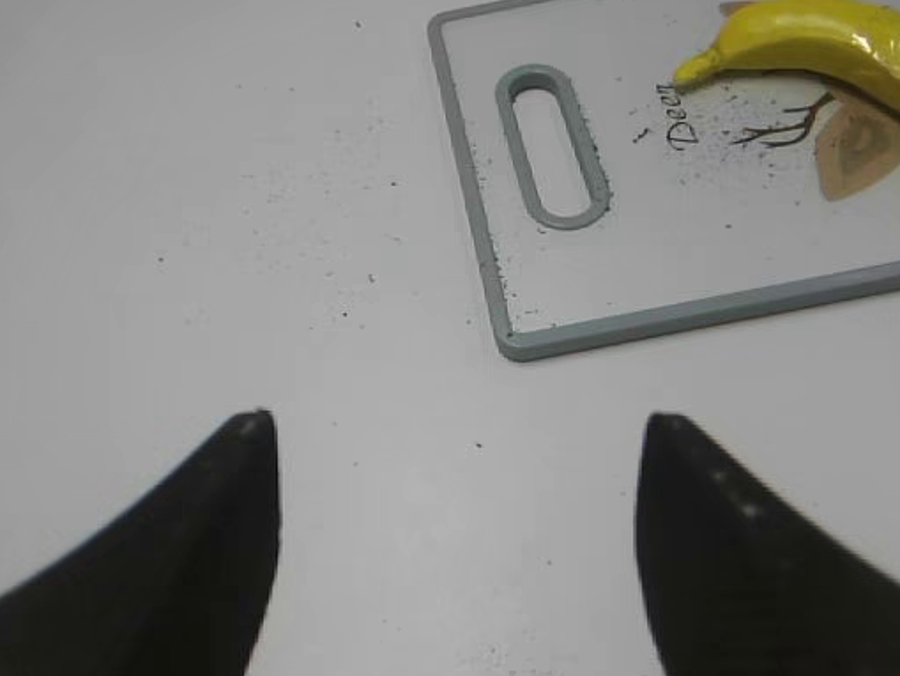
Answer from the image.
**Question:** Work out how far the banana at [870, 52] is from the camera's viewpoint. (in centimetres) Tell me briefly.
**Answer:** Its depth is about 40.1cm.

**Question:** The banana at [870, 52] relative to the end effector axis, up/down, as seen from the wrist camera (centimetres)? Tell me briefly.
**Answer:** Nudge it 1.6cm up.

**Question:** Sideways adjustment for the banana at [870, 52] (centimetres)? Tell me briefly.
**Answer:** Maybe 19.2cm to the right.

